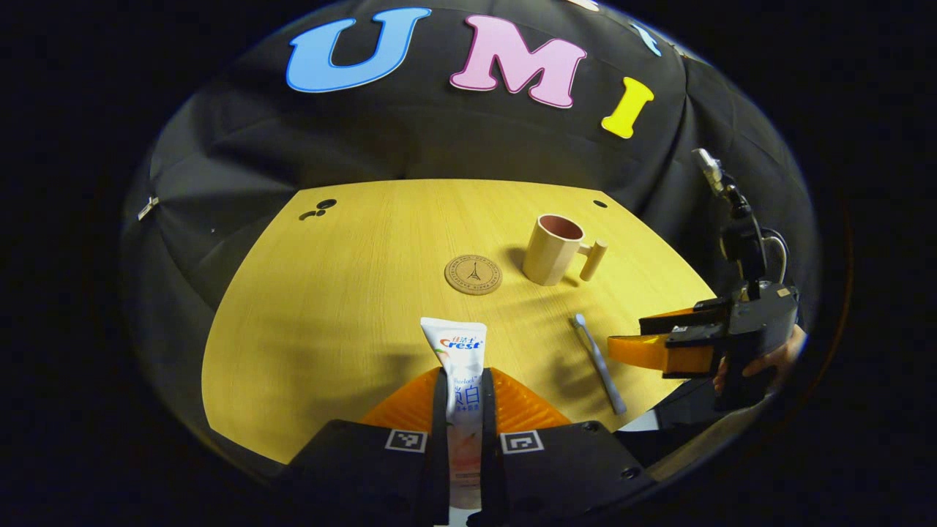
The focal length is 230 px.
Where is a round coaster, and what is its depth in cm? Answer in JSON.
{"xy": [473, 273], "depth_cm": 36.2}
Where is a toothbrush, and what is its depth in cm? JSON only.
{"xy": [580, 319], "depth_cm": 30.1}
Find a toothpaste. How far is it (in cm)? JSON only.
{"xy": [457, 337], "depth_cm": 13.8}
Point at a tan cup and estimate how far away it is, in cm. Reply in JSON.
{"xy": [554, 246], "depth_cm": 31.4}
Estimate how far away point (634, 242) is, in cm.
52.6
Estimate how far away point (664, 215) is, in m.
0.719
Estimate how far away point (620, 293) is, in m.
0.373
